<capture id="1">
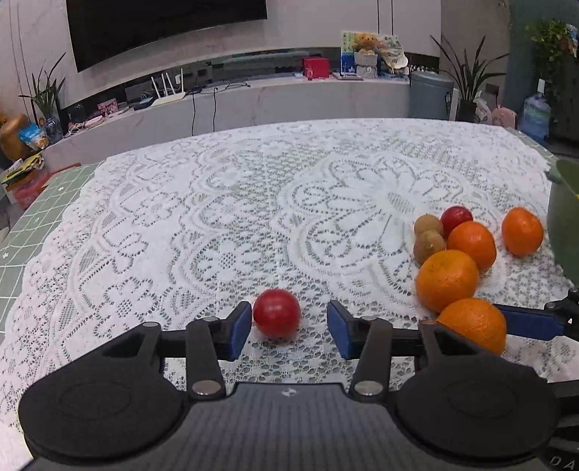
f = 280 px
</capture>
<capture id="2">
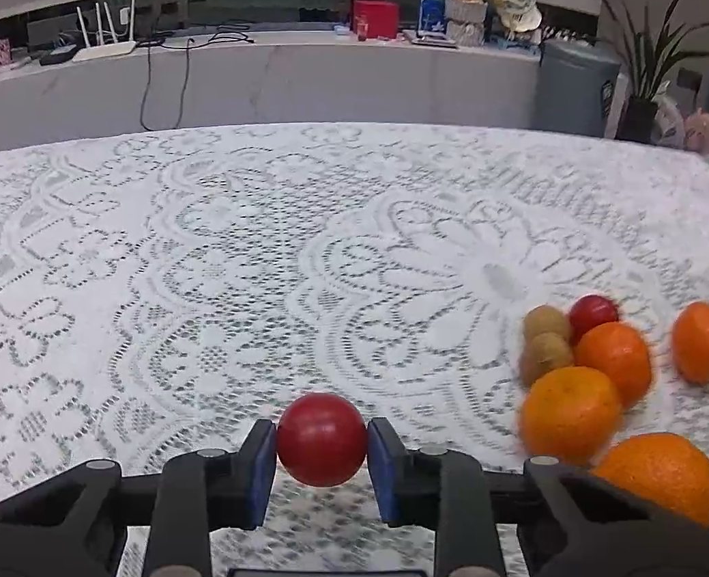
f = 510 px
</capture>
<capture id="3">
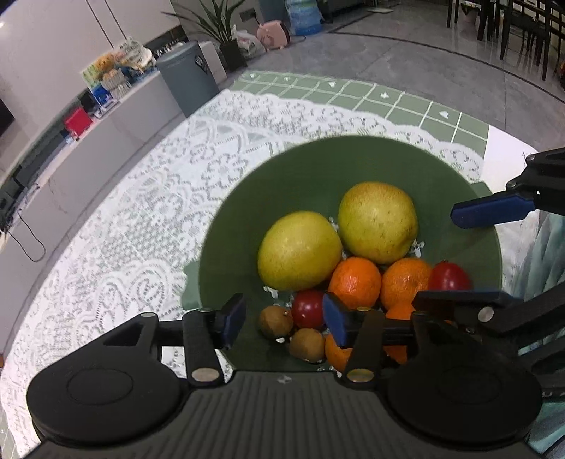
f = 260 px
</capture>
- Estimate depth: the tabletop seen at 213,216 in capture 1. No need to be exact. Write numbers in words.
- Eleven inches.
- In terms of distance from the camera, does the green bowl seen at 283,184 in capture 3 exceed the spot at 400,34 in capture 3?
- Nope.
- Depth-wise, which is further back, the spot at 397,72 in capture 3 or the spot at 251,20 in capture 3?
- The spot at 251,20 in capture 3.
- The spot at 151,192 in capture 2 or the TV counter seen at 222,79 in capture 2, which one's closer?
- The spot at 151,192 in capture 2.
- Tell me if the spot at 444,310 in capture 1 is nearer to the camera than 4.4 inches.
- Nope.
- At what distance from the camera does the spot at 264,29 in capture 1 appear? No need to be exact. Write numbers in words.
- Fifty-one inches.
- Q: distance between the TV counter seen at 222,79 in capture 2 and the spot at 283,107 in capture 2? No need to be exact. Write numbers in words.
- Eight inches.
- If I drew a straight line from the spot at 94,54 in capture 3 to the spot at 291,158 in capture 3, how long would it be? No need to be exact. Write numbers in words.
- Sixty-six inches.
